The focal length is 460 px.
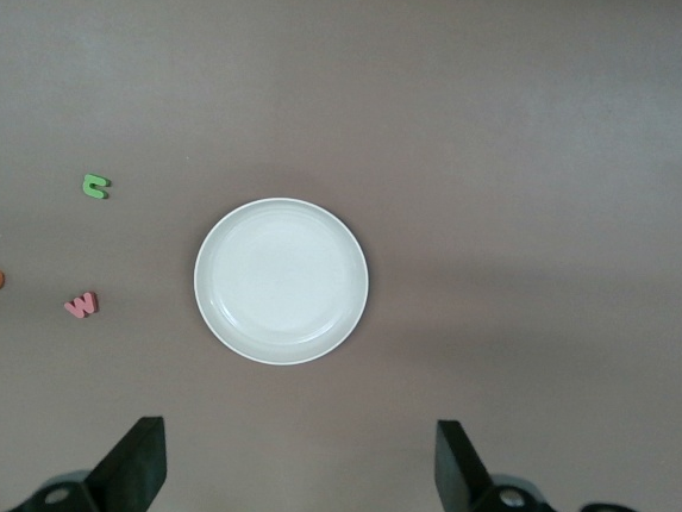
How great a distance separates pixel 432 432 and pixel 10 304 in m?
0.547

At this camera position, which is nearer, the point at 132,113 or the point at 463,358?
the point at 132,113

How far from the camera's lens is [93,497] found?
110 mm

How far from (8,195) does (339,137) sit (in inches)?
15.03

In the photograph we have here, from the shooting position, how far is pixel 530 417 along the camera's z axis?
597 millimetres

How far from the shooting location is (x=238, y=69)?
0.496 meters

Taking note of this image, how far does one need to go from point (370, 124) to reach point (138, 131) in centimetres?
25.7

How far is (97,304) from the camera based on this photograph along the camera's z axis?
54.6 cm

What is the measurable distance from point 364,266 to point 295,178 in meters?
0.127

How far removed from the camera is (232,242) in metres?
0.526

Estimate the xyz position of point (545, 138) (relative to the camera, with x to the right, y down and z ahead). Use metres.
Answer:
(0.232, -0.133, 0.525)

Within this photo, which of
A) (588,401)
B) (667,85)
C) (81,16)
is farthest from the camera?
(588,401)

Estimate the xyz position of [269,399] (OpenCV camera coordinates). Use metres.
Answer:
(-0.091, 0.182, 0.580)

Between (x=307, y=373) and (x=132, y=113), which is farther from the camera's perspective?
(x=307, y=373)

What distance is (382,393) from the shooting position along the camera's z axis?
1.914ft

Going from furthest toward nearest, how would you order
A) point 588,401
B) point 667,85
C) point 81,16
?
1. point 588,401
2. point 667,85
3. point 81,16

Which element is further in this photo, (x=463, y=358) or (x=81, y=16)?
(x=463, y=358)

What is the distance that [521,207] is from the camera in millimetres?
541

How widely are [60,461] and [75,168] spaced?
0.382 m

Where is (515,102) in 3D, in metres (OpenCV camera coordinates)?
(0.195, -0.170, 0.516)

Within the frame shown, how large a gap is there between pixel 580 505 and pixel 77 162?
0.776 m

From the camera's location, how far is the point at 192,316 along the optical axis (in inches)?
21.79

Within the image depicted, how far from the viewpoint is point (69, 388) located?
567 mm
